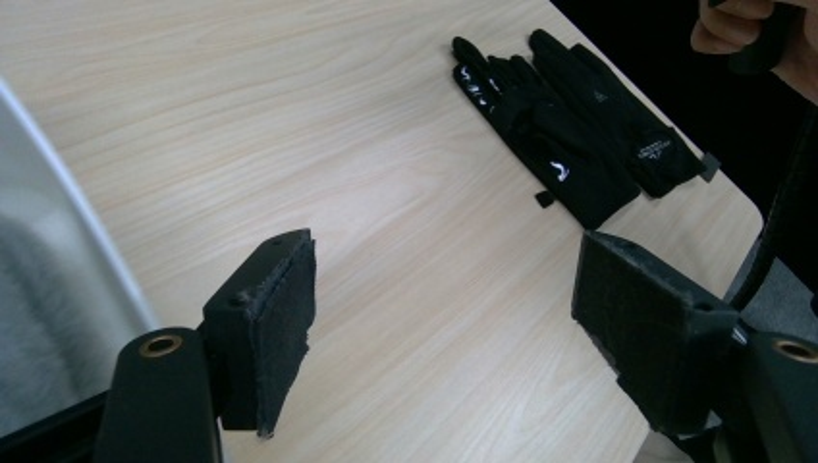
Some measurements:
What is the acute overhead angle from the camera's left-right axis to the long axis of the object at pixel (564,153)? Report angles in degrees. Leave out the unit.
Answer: 52
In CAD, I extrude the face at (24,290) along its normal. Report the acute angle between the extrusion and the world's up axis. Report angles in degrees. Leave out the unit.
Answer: 4
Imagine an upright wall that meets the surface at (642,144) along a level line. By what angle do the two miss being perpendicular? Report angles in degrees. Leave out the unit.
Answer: 13
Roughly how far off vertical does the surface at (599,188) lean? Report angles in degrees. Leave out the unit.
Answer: 84
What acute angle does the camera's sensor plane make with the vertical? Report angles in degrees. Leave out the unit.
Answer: 57
